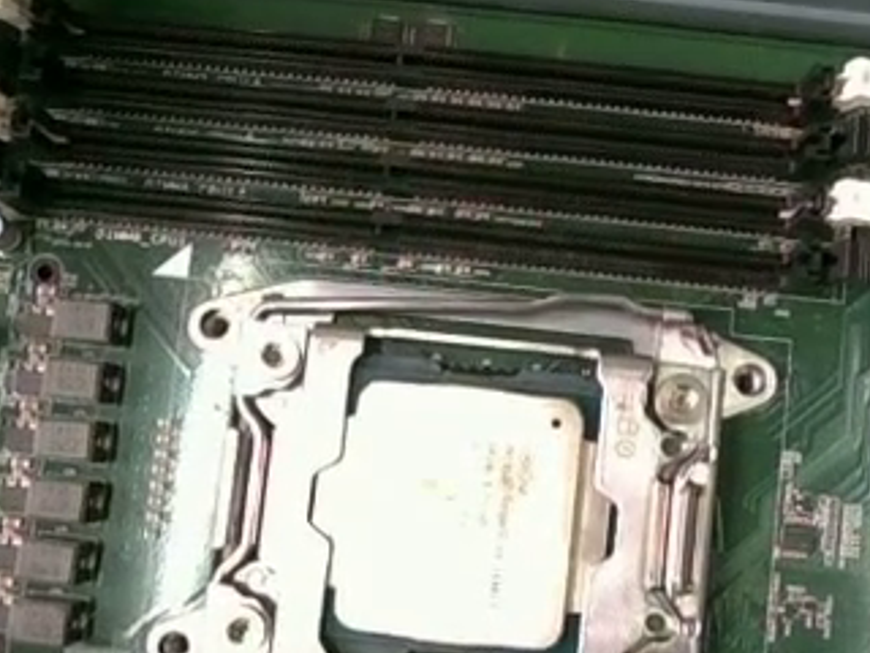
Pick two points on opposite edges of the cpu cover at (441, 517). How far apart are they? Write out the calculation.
True size: about 8.3 cm
Endpoints: (215, 499), (708, 539)
Apparent size = sqrt((708 - 215)^2 + (539 - 499)^2) = 495 px
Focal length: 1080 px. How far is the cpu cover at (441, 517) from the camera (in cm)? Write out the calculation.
Distance from the camera = focal length * true size / apparent size = 1080 * 8.3 / 495 = 18.1 cm
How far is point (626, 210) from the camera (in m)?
0.189
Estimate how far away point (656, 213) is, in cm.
18.9
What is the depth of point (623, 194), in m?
0.190
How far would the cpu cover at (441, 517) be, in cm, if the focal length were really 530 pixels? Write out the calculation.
Distance from the camera = focal length * true size / apparent size = 530 * 8.3 / 495 = 8.9 cm
